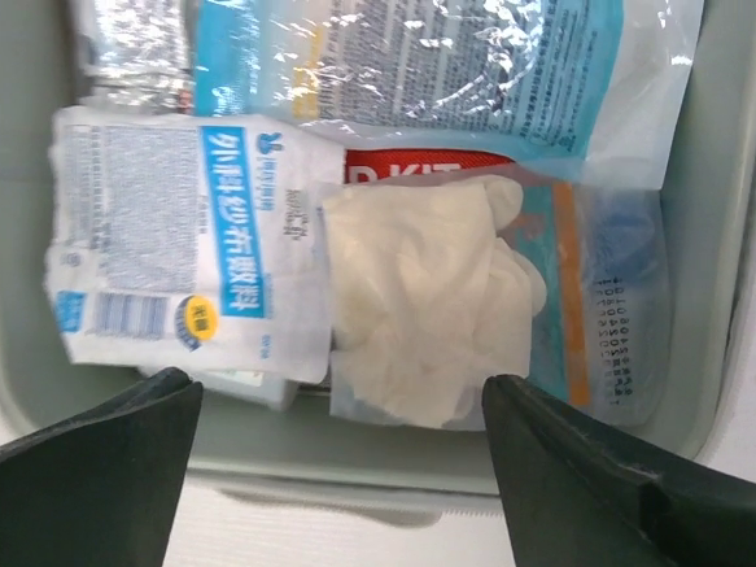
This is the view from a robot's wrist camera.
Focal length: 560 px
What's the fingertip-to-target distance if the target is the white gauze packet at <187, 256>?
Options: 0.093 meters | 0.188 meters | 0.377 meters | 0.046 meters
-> 0.093 meters
